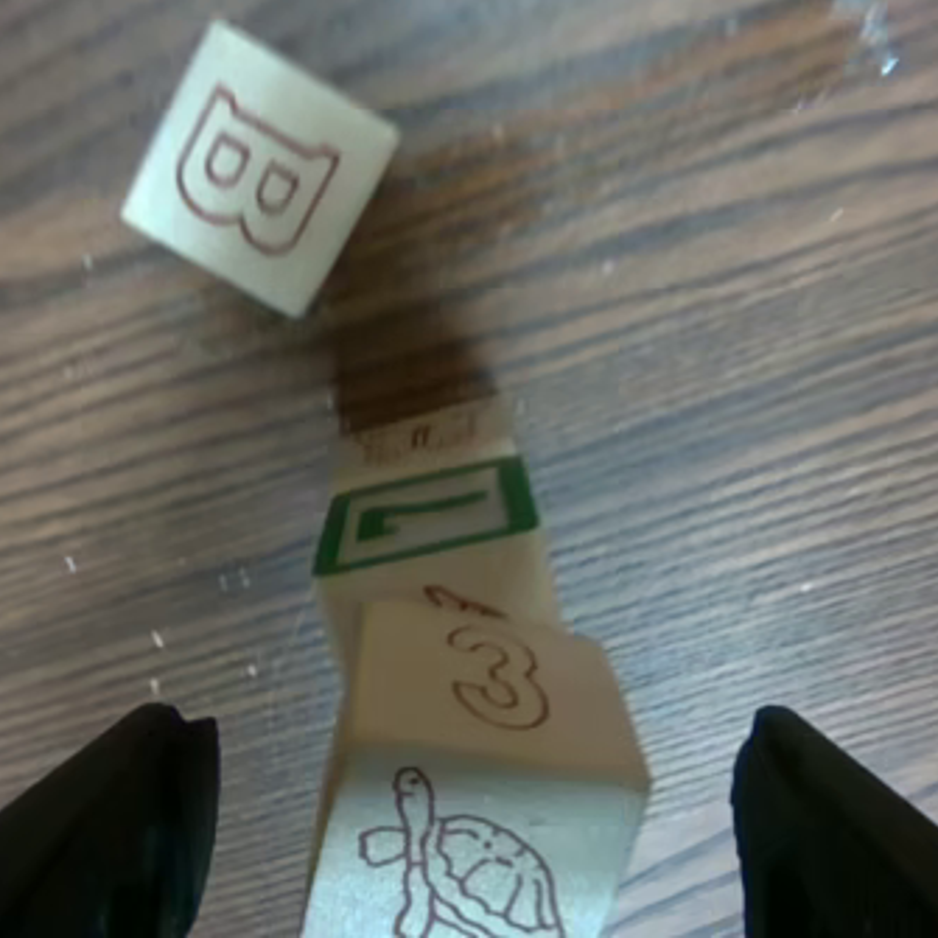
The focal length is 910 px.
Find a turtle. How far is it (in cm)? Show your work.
Position in the image: (480, 886)
Edge pixels: (362, 852), (536, 852)
Span in the image = 536 − 362 = 174 px
True span ≈ 1.7 cm
Distance = focal length × true span ÷ span in the image = 910 × 1.7 ÷ 174 = 8.9 cm
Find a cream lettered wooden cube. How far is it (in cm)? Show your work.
Position in the image: (267, 155)
Edge pixels: (203, 268), (309, 77)
Span in the image = √((309 − 203)² + (268 − 77)²) = 218 px
True span ≈ 3.0 cm
Distance = focal length × true span ÷ span in the image = 910 × 3.0 ÷ 218 = 12.5 cm
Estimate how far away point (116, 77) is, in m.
0.150
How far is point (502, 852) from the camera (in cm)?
8.6
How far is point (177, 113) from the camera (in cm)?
12.3
